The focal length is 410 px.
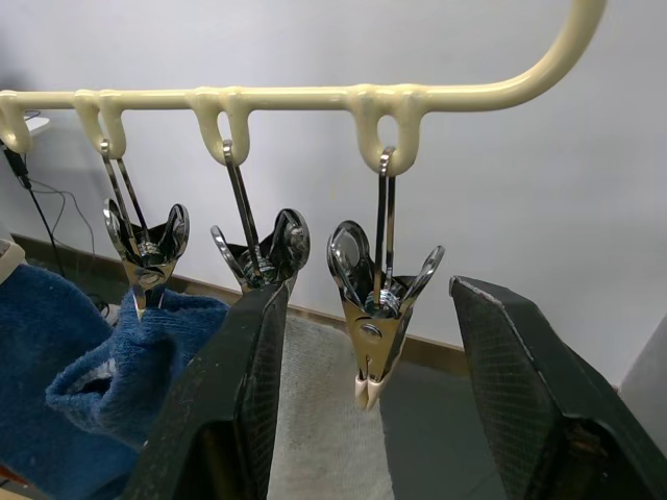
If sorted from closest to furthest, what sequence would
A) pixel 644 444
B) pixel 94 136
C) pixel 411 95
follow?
pixel 644 444 < pixel 411 95 < pixel 94 136

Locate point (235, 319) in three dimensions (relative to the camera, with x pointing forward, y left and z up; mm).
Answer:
(81, 20, -14)

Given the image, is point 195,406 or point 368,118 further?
point 368,118

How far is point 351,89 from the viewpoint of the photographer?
0.418 ft

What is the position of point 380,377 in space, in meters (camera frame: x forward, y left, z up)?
(0.161, -0.018, -0.051)

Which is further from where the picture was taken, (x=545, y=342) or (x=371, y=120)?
(x=371, y=120)

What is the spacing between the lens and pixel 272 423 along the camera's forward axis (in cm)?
7.8

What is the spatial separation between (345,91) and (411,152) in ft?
0.093

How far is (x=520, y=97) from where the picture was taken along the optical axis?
11.5cm

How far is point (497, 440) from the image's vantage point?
3.07 inches

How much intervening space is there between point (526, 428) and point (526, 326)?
17 mm

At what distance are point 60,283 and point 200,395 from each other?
19.1 cm

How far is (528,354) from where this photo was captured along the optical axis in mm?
68

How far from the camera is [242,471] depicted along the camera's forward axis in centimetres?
6.3

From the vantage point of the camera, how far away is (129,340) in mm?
153

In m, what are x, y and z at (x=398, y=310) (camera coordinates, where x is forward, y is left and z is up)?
(0.146, -0.023, -0.022)

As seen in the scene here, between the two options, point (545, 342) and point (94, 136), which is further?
point (94, 136)

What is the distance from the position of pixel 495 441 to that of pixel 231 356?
0.175ft

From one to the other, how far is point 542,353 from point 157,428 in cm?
6.2

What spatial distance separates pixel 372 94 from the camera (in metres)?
0.124

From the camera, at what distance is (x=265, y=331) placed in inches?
3.07

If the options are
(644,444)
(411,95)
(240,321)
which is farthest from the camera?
(411,95)

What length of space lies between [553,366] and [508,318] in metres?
0.012
